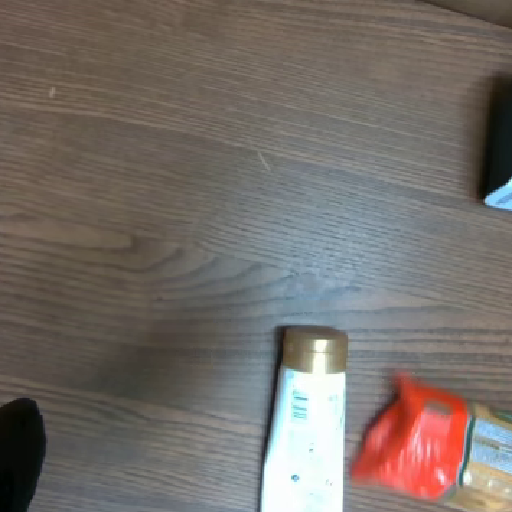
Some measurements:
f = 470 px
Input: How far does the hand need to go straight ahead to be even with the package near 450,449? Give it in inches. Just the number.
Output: 7.3
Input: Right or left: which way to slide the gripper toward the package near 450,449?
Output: right
